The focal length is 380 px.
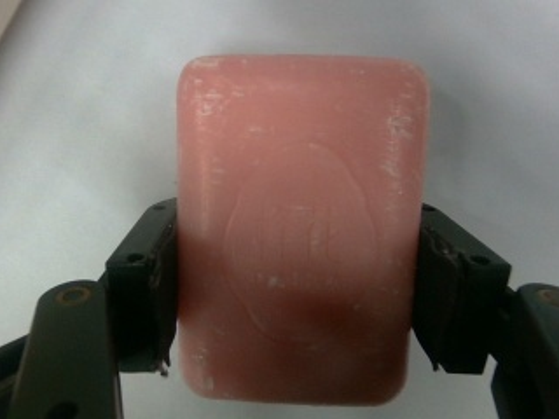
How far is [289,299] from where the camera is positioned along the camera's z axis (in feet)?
0.237

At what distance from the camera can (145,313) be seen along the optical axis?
0.065 m

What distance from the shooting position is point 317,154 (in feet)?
0.227

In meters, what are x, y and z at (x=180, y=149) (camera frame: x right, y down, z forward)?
(-0.019, -0.011, 0.071)

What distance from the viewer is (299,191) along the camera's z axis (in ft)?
0.228

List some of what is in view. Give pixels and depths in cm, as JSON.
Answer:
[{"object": "pink soap bar", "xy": [301, 227], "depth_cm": 7.0}]

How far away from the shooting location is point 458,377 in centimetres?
12.8

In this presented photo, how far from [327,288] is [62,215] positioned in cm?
8.2

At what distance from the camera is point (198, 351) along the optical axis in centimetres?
7.5

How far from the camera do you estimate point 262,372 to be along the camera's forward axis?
0.075 metres

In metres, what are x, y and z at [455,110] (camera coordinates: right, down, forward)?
(0.049, -0.028, 0.110)

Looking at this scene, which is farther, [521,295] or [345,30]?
[345,30]

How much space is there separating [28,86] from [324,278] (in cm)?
9.4

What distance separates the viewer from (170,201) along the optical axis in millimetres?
104

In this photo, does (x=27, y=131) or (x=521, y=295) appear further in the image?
(x=27, y=131)

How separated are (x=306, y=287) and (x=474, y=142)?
0.073 meters
